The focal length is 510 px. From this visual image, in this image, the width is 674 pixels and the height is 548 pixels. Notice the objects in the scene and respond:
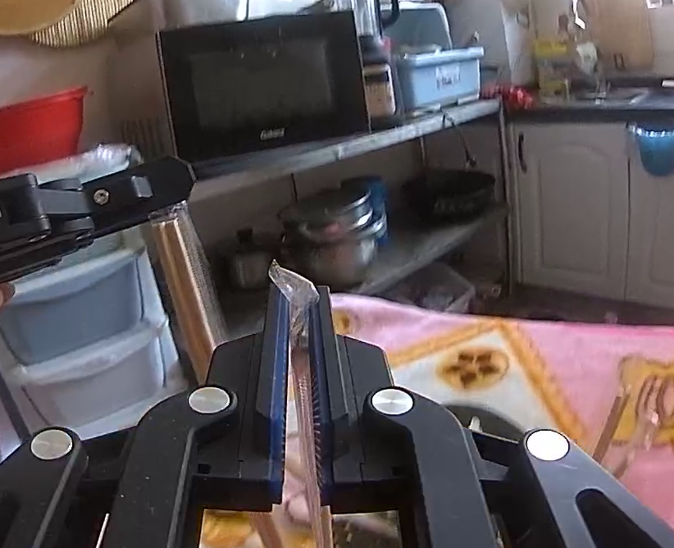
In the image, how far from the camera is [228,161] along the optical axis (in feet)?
2.972

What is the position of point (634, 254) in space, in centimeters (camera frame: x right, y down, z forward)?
(94.7, -1.9, 141.0)

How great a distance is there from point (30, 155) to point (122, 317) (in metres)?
0.339

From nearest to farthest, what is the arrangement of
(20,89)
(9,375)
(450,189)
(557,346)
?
(557,346), (9,375), (20,89), (450,189)

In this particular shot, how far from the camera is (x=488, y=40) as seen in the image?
1.726 m

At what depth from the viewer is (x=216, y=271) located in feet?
4.144

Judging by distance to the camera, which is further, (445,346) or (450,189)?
(450,189)

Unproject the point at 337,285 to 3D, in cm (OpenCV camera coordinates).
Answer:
(0.1, 2.6, 119.9)

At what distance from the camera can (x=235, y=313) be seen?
1.155 m

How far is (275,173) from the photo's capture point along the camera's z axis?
0.961 metres

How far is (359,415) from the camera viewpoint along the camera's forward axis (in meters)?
0.085

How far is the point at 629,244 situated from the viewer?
141.2 cm

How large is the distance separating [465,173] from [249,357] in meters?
1.714

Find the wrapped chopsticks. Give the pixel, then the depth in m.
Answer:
[184, 287], 0.193 m

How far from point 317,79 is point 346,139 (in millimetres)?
131

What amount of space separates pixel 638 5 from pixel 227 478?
82.79 inches

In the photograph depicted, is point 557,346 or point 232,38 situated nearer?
point 557,346

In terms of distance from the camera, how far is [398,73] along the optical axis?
1255 mm
